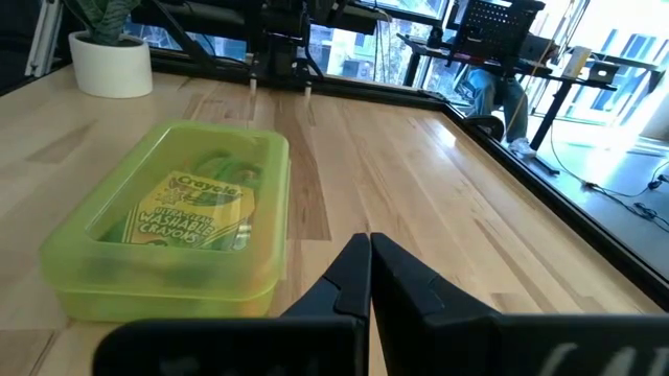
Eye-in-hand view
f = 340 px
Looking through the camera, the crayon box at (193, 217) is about 24 cm away.
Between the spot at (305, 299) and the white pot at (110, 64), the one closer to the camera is the spot at (305, 299).
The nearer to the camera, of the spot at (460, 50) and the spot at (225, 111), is the spot at (225, 111).
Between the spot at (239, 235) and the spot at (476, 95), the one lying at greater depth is the spot at (476, 95).
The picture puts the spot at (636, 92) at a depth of 379 cm.
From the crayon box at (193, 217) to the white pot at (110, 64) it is 37 cm.
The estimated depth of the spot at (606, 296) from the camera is 33 cm.
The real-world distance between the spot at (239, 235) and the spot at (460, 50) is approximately 253 cm.
